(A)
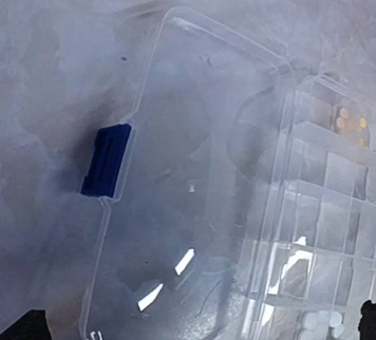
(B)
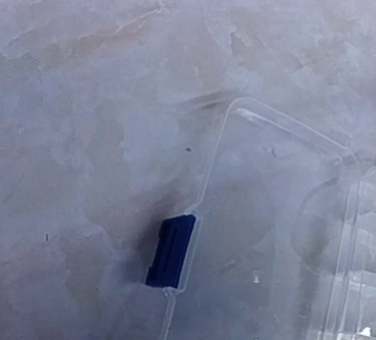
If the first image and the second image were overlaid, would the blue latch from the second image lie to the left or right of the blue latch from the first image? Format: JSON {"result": "right"}
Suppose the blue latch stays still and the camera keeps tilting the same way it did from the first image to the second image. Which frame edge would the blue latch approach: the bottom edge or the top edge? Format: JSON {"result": "the bottom edge"}
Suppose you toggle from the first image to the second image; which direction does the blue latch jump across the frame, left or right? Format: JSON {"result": "right"}
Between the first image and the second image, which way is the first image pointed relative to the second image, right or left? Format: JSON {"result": "right"}
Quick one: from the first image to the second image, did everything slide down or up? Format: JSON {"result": "down"}
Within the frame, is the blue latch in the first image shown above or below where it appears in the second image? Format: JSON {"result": "above"}
